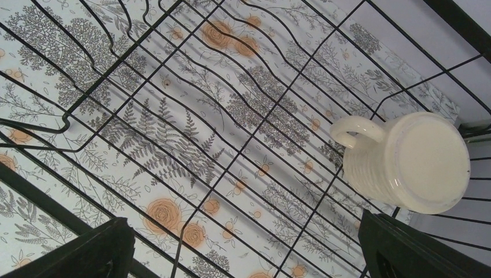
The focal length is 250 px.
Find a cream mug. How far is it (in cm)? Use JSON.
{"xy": [414, 161], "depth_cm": 23.8}
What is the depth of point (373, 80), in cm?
37.3
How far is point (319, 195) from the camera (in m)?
0.33
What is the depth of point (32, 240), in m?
0.26
